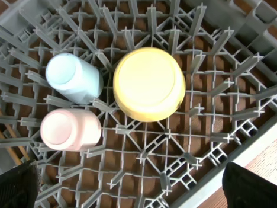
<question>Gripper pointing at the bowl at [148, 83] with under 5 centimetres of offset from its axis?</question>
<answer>yes</answer>
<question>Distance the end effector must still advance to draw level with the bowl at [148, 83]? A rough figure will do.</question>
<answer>19 centimetres</answer>
